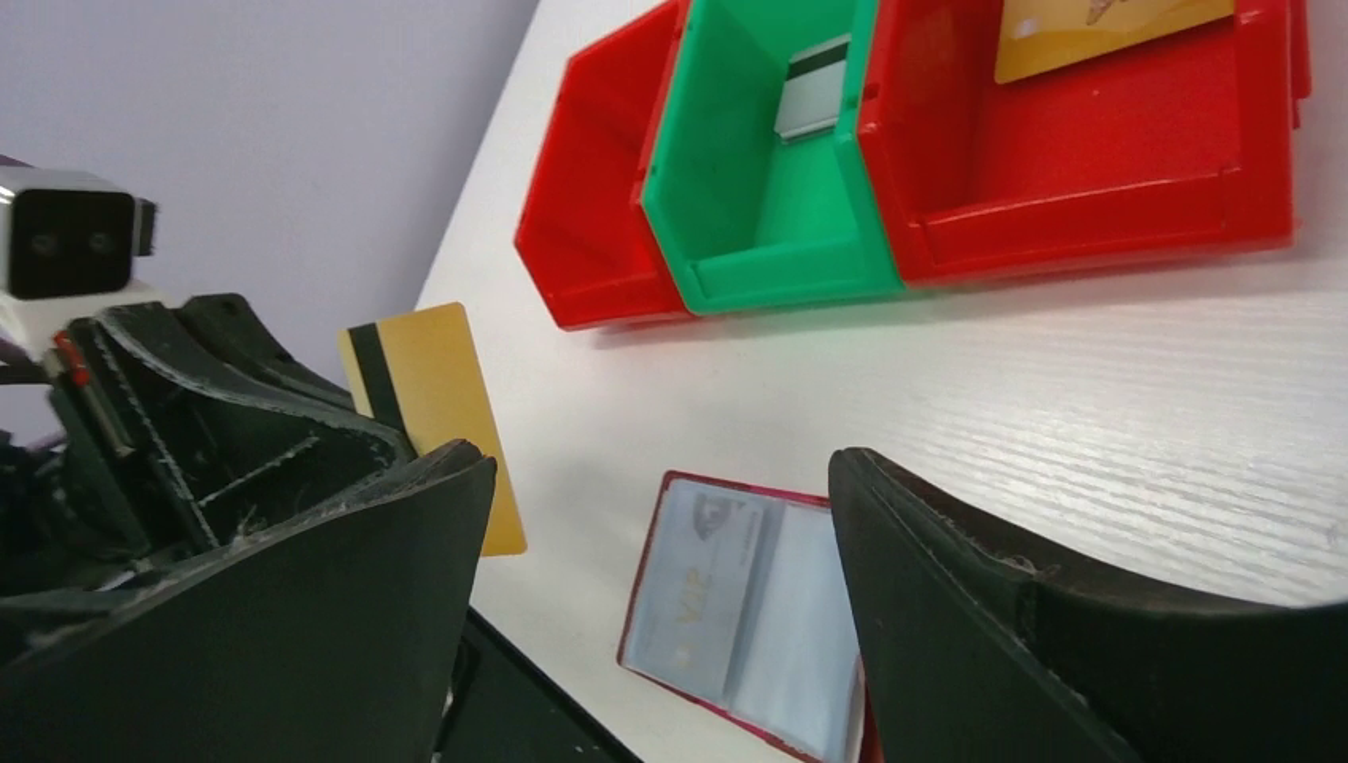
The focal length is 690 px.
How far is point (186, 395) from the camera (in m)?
0.244
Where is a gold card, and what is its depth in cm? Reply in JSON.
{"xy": [1059, 32], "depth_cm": 28.6}
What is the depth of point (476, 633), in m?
0.450
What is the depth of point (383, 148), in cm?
72.0
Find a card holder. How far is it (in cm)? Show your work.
Location: (741, 631)
Edges: (736, 722), (776, 492)
Size in pixels = sqrt((776 - 736)^2 + (722 - 492)^2) = 233 px
Physical size ≈ 10.1 cm
Depth = focal length * physical size / size in pixels = 690 * 10.1 / 233 = 29.9 cm
